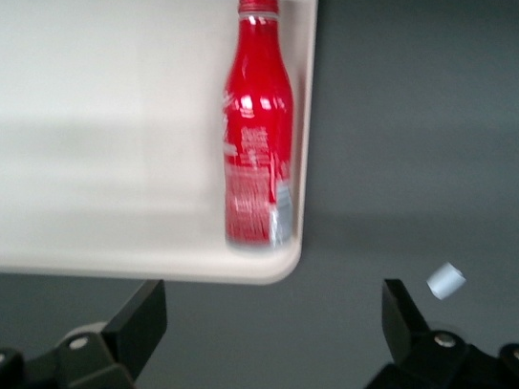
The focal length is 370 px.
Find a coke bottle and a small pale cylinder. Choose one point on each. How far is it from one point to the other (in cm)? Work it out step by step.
Coke bottle: at (257, 121), depth ≈ 25.7 cm
Small pale cylinder: at (446, 281), depth ≈ 33.9 cm
Gap across the image ≈ 21.7 cm
Depth gap = 33.9 − 25.7 = 8.2 cm
Straight-line distance = √(gap across the image² + depth gap²) = √(21.7² + 8.2²) = 23.2 cm
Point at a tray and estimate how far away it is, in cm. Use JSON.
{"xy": [97, 121], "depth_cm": 29.9}
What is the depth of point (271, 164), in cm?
26.6
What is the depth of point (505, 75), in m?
0.300
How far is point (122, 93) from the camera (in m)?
0.294
